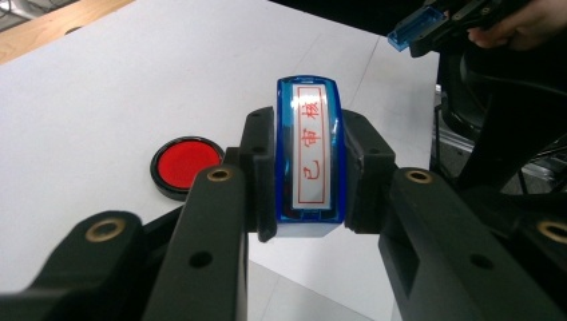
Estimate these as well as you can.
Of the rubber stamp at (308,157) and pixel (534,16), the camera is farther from pixel (534,16).
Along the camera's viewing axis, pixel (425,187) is 2.9 in out.
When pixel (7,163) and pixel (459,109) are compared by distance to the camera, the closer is pixel (7,163).
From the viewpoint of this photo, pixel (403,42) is 11.8 in away.
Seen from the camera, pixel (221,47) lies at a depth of 16.5 in.
